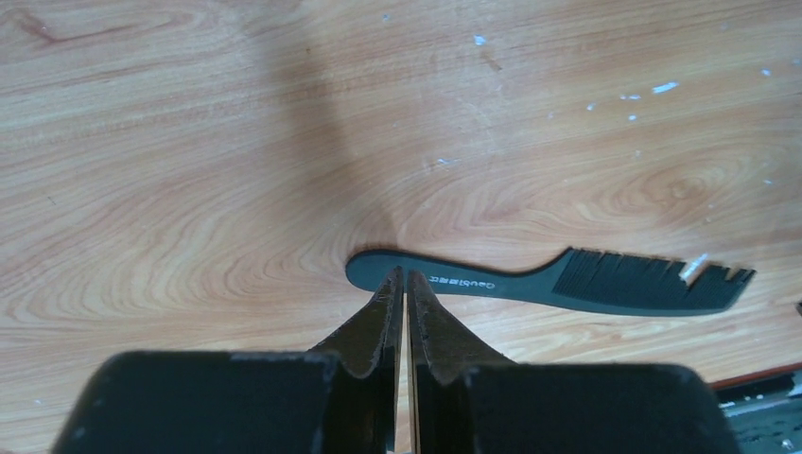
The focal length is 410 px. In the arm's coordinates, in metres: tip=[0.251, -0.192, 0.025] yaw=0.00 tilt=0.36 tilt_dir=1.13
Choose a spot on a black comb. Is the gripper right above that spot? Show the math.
Black comb: pixel (605, 283)
Spot straight below the gripper: (398, 252)
Offset right in the image ≈ 0.099 m
Offset up in the image ≈ -0.029 m
Image right, in the arm's axes = (cos(yaw), sin(yaw)) = (cos(0.00), sin(0.00)) = (1.000, 0.000)
Image up, in the arm's axes = (-sin(yaw), cos(yaw)) = (0.000, 1.000)
Move = offset right × image right + offset up × image up = 0.099 × (1.000, 0.000) + (-0.029) × (0.000, 1.000) = (0.099, -0.029) m
New position = tip + move = (0.251, -0.192) + (0.099, -0.029) = (0.350, -0.221) m
Length of the move = √(0.099² + (-0.029)²) = 0.103 m
Lined up (within 0.02 m)? 0.103 ≥ 0.02, so no
